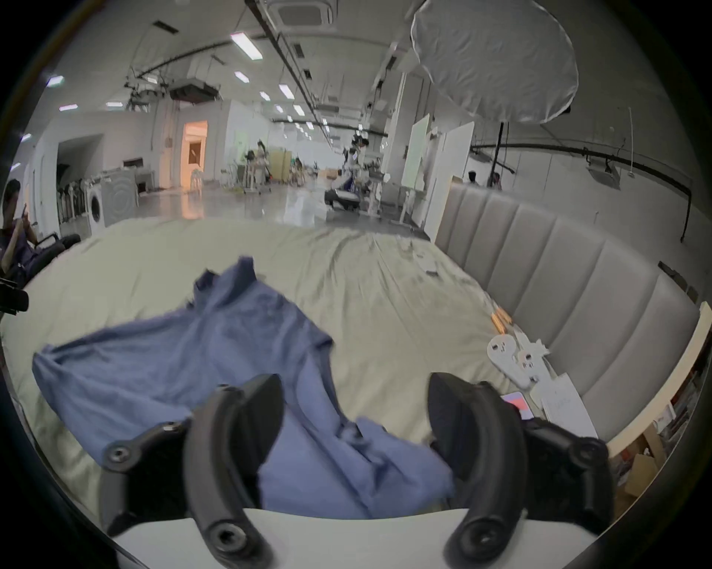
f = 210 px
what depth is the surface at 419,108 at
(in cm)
Roughly 429.3 cm

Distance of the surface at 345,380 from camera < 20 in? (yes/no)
Yes

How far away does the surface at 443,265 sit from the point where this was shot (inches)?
Roughly 31.0 in

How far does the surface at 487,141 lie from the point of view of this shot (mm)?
Roughly 6072 mm

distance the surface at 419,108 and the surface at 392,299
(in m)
Roughly 6.395 m

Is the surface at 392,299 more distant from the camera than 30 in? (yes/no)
No

